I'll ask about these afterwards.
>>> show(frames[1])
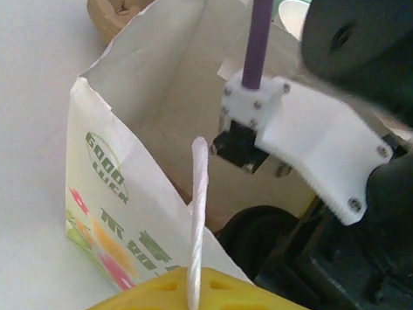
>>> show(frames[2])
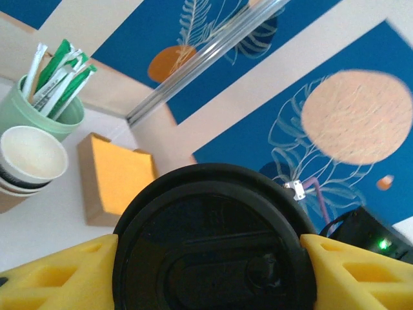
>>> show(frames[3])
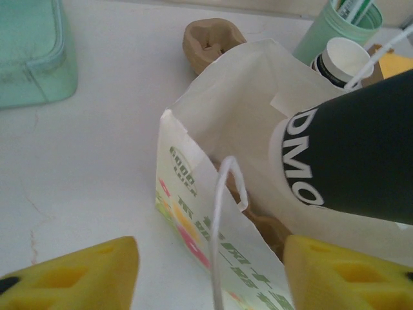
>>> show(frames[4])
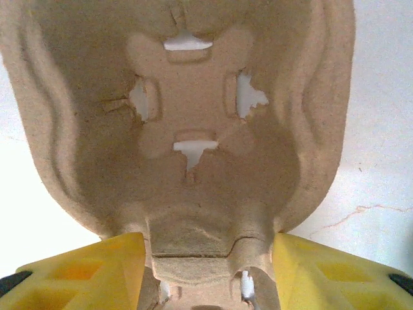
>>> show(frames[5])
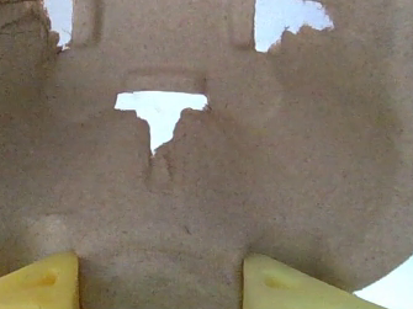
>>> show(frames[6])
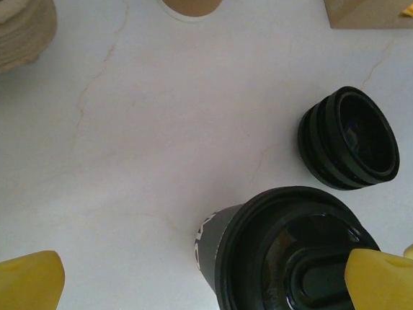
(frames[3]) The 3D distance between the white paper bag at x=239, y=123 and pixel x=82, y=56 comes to 0.350 metres.
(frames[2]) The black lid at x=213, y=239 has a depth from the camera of 0.088 metres.
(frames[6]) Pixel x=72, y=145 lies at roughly 0.223 metres from the camera.
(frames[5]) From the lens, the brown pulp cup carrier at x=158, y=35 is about 0.110 metres away.
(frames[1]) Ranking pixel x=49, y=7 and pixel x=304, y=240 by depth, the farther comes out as pixel x=49, y=7.
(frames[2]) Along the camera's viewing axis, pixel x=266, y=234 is 0.085 metres out.
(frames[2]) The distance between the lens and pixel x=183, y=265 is 0.089 metres.
